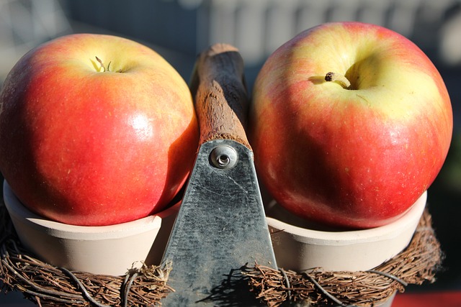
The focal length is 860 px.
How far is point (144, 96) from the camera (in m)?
0.328
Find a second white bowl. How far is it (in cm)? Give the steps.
Position in the image: (91, 240)
Opposite edges: (16, 231), (163, 247)
Apparent size = √((163 − 16)² + (247 − 231)²) = 148 px
True size ≈ 5.7 cm
Depth = focal length × true size / apparent size = 860 × 5.7 / 148 = 33.1 cm
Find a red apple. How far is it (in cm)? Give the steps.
Position in the image: (348, 124)
Opposite edges: (337, 225), (361, 24)
Apparent size = √((361 − 337)² + (225 − 24)²) = 202 px
True size ≈ 7.8 cm
Depth = focal length × true size / apparent size = 860 × 7.8 / 202 = 33.2 cm
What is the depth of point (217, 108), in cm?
33.5
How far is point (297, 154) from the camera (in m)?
0.326
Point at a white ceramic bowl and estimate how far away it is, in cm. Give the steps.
Position in the image: (338, 244)
Opposite edges: (273, 245), (411, 236)
Apparent size = √((411 − 273)² + (245 − 236)²) = 138 px
True size ≈ 5.4 cm
Depth = focal length × true size / apparent size = 860 × 5.4 / 138 = 33.7 cm
